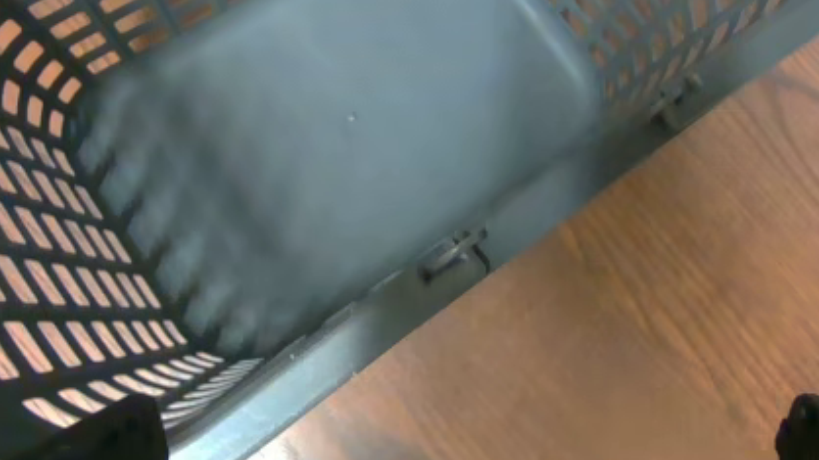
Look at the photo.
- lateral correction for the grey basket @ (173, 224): Left.
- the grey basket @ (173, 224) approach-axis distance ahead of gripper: 34 cm.
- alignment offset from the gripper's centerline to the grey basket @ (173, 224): Left: 21 cm, down: 14 cm.
